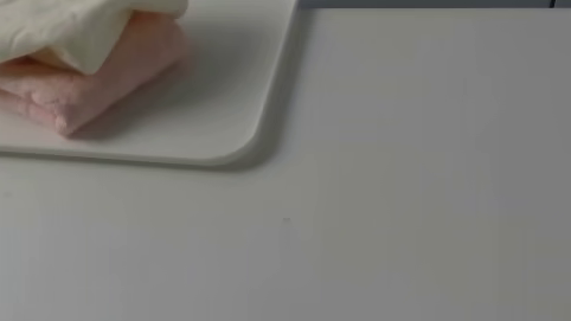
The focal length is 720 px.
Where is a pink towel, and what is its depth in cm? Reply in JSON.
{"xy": [62, 98], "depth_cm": 52.8}
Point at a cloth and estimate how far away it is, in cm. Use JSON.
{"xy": [65, 13], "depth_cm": 51.3}
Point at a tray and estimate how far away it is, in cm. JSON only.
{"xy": [201, 119], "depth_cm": 56.6}
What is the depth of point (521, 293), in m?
0.45
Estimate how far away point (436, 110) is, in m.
0.56
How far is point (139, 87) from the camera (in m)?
0.59
